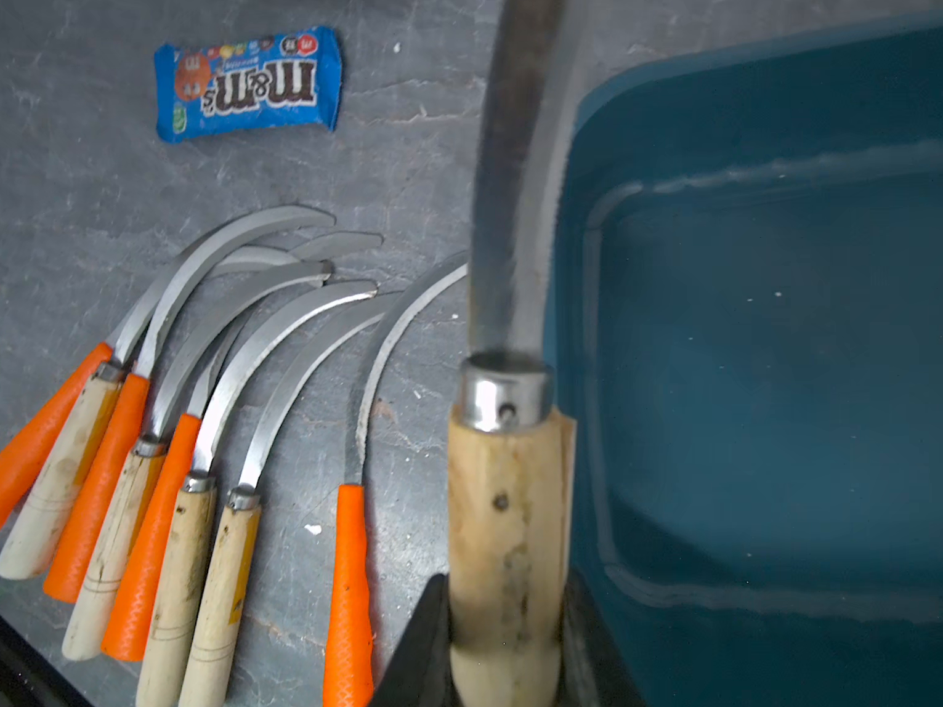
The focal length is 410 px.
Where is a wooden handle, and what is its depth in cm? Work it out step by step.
Location: (509, 471)
Edges: (449, 569), (566, 569)
Span in the image = 566 - 449 = 117 px
Real span: about 2.0 cm
Distance from the camera = focal length * real span / span in the image = 410 * 2.0 / 117 = 7.0 cm
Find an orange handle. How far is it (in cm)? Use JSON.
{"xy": [77, 542], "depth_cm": 27.1}
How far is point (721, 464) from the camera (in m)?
0.21
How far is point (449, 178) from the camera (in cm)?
25.4
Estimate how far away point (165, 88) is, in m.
0.28
